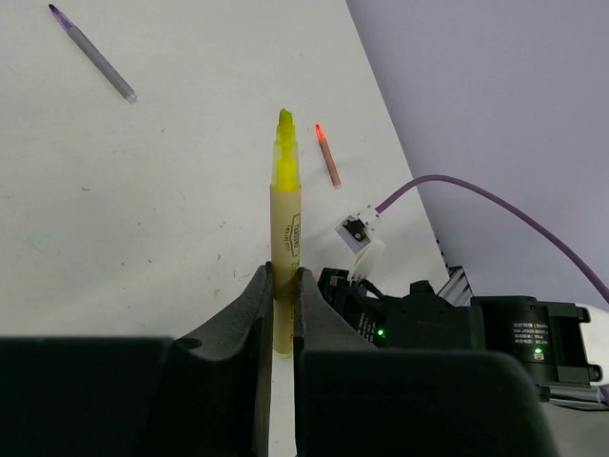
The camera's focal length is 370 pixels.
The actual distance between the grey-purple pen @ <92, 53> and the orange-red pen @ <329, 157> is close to 34.2 cm.
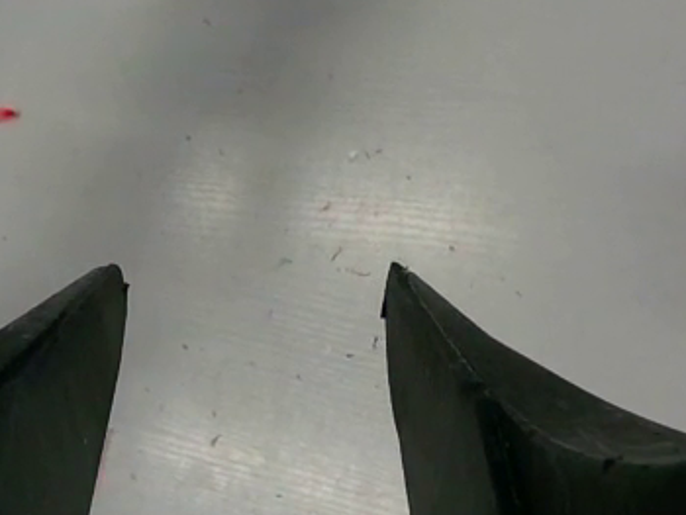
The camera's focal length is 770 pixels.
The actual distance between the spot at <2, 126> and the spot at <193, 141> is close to 16.1 cm.
